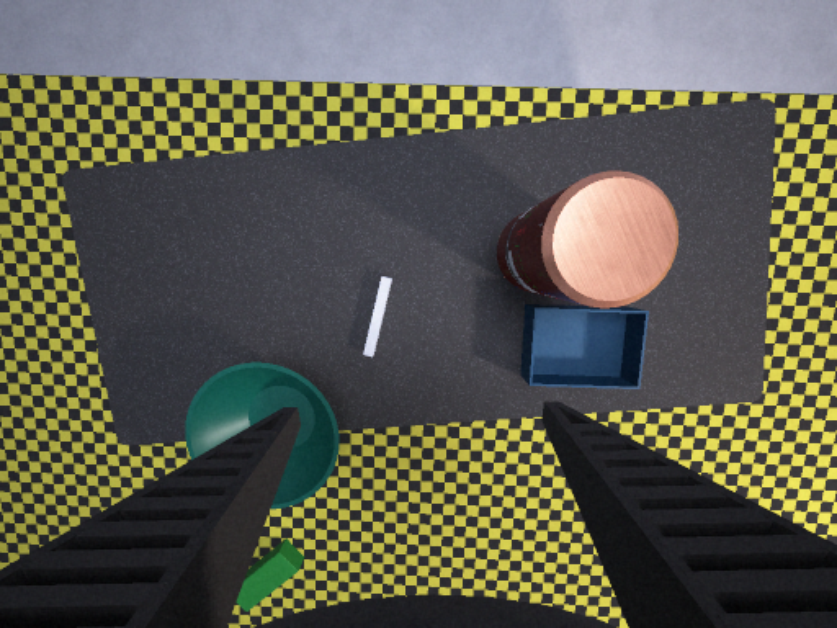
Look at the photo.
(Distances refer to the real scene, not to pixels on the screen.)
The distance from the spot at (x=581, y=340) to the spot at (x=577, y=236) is 0.15 meters.
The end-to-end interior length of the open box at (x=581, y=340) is 0.08 meters.
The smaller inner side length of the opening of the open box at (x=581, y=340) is 0.06 meters.
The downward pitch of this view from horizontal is 82°.
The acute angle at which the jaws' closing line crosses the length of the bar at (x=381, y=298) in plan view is 74°.
